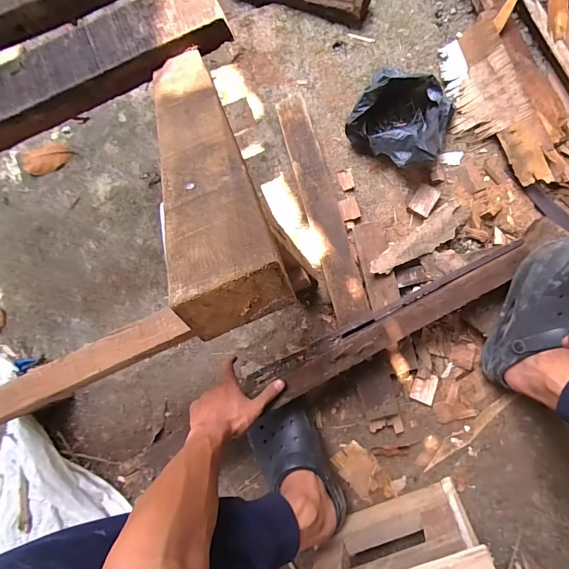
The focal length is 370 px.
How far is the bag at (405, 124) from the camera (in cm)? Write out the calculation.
Opposite edges: (346, 118), (451, 118)
Physical size ≈ 19.1 cm
Apparent size = 451 − 346 = 105 px
Distance = focal length × physical size ÷ apparent size = 370 × 19.1 ÷ 105 = 67.3 cm
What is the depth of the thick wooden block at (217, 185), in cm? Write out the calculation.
Opposite edges: (156, 72), (250, 322)
Physical size ≈ 21.6 cm
Apparent size = √((250 − 156)² + (322 − 72)²) = 267 px
Distance = focal length × physical size ÷ apparent size = 370 × 21.6 ÷ 267 = 29.9 cm
